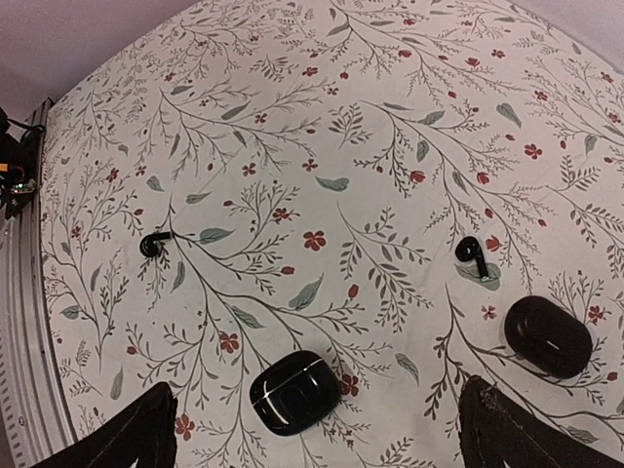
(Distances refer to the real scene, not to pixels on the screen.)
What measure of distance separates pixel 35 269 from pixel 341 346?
36.2cm

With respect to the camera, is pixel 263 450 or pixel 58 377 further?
pixel 58 377

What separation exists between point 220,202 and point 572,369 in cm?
28.8

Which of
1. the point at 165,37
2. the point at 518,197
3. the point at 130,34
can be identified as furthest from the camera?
the point at 130,34

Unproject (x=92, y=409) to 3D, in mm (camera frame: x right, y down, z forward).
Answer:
(-190, 153, 214)

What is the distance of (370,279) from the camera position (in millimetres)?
220

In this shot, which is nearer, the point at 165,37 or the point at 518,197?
the point at 518,197

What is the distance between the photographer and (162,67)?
411mm

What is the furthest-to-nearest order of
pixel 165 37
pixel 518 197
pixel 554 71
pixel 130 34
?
pixel 130 34, pixel 165 37, pixel 554 71, pixel 518 197

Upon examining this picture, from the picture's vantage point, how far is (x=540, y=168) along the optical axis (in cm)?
22.6

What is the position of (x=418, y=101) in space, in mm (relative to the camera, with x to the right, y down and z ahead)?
(97, -120, 279)

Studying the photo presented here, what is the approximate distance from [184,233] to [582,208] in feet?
1.084

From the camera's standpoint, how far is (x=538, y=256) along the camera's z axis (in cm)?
19.9

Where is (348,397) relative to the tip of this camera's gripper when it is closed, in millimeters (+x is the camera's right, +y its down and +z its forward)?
(21, 50, 96)

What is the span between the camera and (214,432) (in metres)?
0.194

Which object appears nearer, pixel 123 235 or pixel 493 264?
pixel 493 264

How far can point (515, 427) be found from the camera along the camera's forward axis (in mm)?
61

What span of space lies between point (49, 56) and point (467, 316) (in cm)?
78.1

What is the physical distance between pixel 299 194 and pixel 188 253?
103 millimetres

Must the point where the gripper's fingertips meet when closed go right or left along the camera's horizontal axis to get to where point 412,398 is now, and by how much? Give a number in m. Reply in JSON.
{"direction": "right", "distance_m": 0.060}

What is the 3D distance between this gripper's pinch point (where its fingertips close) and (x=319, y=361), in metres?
0.095

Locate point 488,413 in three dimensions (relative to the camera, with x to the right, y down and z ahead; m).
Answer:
(0.049, 0.050, 0.074)

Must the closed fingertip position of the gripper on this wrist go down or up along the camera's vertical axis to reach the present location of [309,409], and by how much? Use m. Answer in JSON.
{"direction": "down", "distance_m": 0.048}

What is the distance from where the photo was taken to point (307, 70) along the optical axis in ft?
1.082

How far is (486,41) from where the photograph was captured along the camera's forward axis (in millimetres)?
304

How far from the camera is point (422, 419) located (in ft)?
0.569

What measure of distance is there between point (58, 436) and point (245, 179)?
30.5 centimetres
